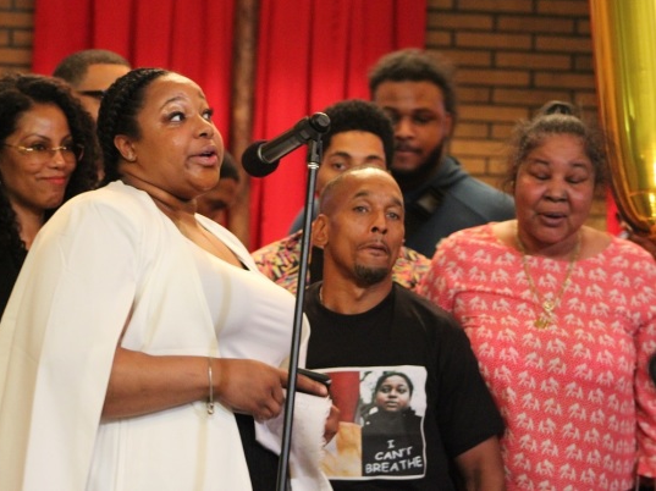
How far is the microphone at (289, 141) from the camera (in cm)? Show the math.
Edges: (245, 171), (324, 113)
Physical size across the view ≈ 18.7 cm
Apparent size = √((324 − 245)² + (171 − 113)²) = 98 px
Focal length ≈ 2240 px
Depth = focal length × physical size / apparent size = 2240 × 18.7 / 98 = 427.4 cm
